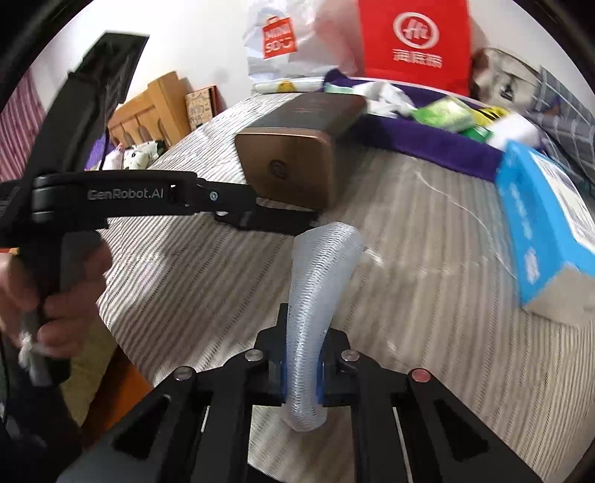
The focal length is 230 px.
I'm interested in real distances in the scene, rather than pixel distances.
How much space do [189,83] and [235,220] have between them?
0.897 meters

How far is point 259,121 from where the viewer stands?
0.517 ft

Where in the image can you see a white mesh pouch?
(319, 290)

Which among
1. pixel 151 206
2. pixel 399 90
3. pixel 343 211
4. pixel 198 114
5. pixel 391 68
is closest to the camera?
pixel 151 206

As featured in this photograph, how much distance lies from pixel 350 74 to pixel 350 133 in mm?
378

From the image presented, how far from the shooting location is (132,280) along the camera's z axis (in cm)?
16.7

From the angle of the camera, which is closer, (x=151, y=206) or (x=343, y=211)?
(x=151, y=206)

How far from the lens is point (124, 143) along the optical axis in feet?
3.424

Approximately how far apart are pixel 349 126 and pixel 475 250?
0.136 m

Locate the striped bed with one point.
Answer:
(409, 297)

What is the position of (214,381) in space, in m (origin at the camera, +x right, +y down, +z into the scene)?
(-0.032, 0.046, 0.068)

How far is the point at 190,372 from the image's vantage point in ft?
0.216

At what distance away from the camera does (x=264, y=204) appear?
191 mm

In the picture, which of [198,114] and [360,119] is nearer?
[360,119]

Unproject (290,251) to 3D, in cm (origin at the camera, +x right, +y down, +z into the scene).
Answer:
(-0.8, -0.1, 15.8)

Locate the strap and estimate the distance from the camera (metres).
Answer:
(268, 222), 0.176 metres

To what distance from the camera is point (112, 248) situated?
19.8cm

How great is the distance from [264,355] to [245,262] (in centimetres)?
8.9

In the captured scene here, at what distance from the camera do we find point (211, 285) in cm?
15.2

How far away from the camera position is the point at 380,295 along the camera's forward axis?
0.427ft
